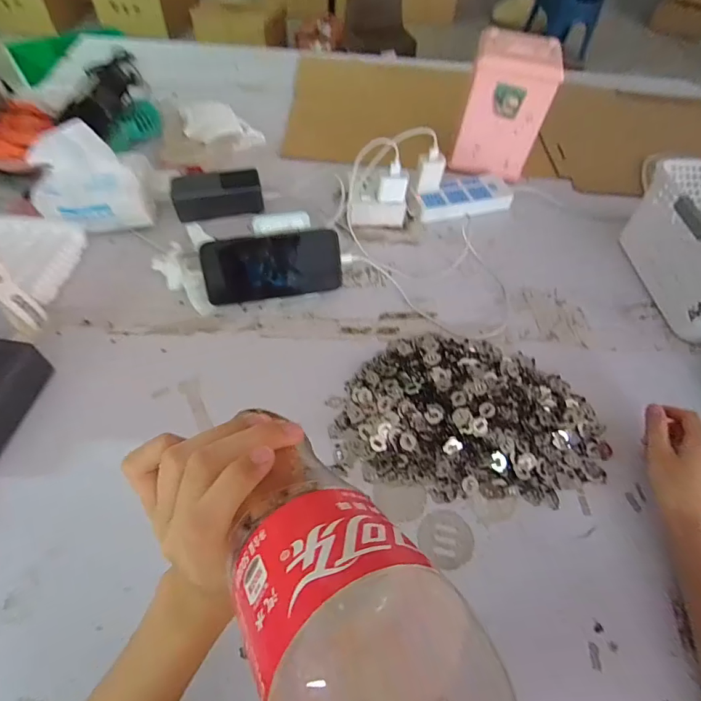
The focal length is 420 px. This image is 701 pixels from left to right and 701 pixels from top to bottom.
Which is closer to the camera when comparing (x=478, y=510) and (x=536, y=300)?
(x=478, y=510)

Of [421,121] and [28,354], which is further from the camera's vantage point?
[421,121]

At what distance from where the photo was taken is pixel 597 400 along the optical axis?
50.5 centimetres

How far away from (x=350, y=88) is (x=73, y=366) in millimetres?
1035

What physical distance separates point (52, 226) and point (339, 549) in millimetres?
647

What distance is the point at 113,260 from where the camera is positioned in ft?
1.90

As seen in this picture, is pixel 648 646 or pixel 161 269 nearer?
pixel 648 646

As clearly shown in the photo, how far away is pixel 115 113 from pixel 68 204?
241 millimetres

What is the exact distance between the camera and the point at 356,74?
1.12m

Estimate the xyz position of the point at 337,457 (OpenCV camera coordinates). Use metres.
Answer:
(-0.013, 0.114, 0.449)

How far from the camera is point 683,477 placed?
0.39m

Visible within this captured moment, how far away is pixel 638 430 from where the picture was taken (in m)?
0.47

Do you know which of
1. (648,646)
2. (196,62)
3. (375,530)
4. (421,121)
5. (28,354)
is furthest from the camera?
(421,121)

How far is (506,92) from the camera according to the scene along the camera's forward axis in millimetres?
642

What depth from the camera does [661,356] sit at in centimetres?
54.1

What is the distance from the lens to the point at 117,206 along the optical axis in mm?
567

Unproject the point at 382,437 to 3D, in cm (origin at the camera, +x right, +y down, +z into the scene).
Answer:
(3.5, 9.4, 45.9)

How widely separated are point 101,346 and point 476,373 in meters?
0.45

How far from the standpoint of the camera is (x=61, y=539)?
0.39m

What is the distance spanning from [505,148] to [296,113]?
28.79 inches

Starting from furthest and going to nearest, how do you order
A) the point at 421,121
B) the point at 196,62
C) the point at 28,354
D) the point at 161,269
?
1. the point at 421,121
2. the point at 196,62
3. the point at 161,269
4. the point at 28,354

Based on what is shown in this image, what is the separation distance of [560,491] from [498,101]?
57.7cm

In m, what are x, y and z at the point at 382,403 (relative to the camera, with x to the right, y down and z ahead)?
(0.036, 0.061, 0.484)
